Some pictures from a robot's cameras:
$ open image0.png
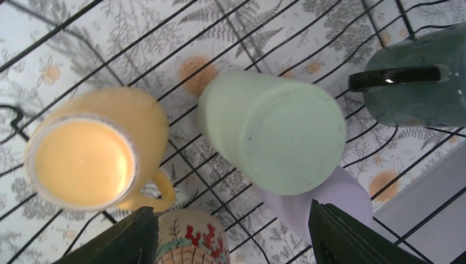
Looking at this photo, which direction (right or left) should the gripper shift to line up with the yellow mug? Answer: Left.
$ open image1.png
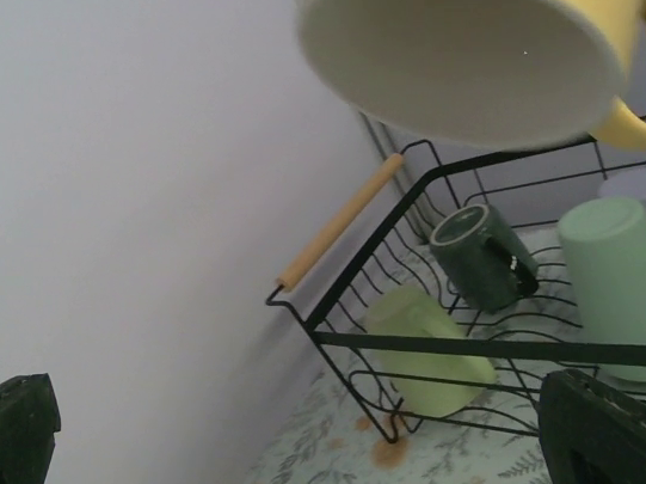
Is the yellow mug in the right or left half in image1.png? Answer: Right.
